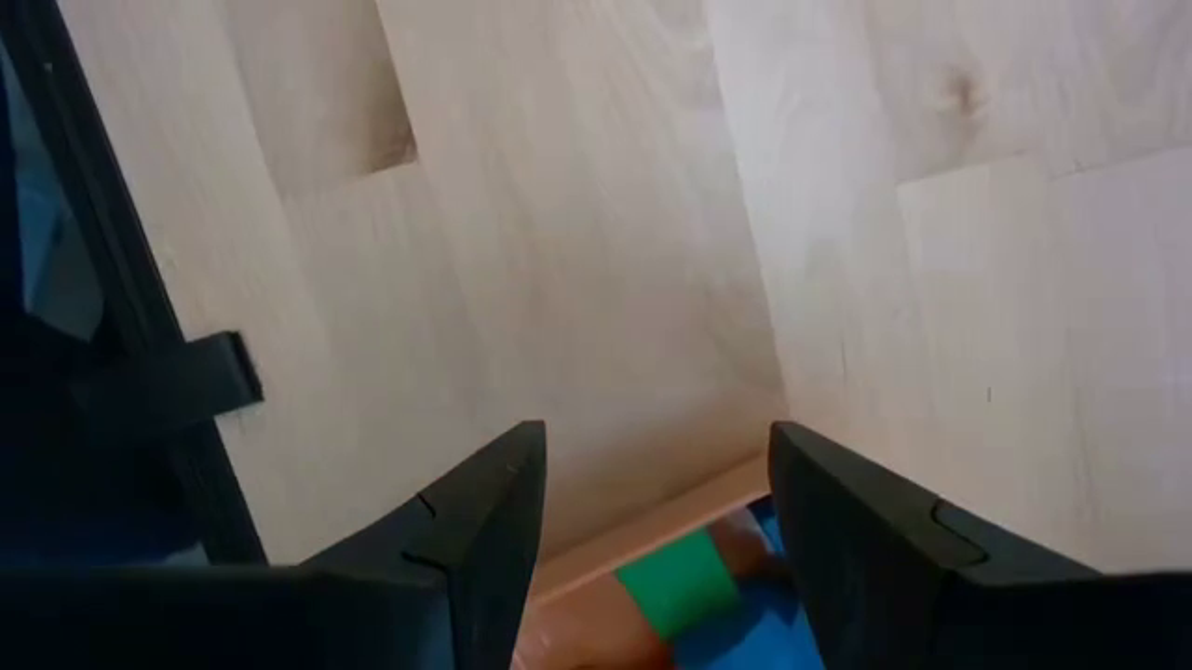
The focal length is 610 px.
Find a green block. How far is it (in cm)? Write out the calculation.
Pixel: (675, 581)
Opposite edges: (640, 607), (723, 562)
Apparent size = sqrt((723 - 640)**2 + (607 - 562)**2) = 94 px
Physical size ~ 2.9 cm
Depth = focal length * physical size / apparent size = 610 * 2.9 / 94 = 18.8 cm
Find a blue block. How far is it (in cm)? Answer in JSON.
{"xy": [783, 629], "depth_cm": 17.1}
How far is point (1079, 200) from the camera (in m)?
0.191
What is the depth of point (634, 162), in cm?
18.8
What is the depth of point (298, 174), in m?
0.189
